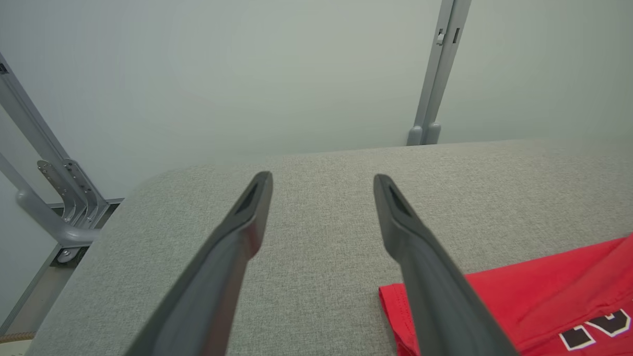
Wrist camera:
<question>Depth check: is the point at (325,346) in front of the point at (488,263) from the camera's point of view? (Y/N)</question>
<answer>Y</answer>
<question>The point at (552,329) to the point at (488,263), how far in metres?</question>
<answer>0.068 m</answer>
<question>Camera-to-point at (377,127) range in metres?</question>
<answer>0.676 m</answer>
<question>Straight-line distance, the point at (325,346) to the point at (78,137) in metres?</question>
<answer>0.751 m</answer>
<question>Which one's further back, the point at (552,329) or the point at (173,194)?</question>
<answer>The point at (173,194)</answer>
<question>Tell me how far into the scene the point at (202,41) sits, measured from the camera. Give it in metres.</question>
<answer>0.498 m</answer>
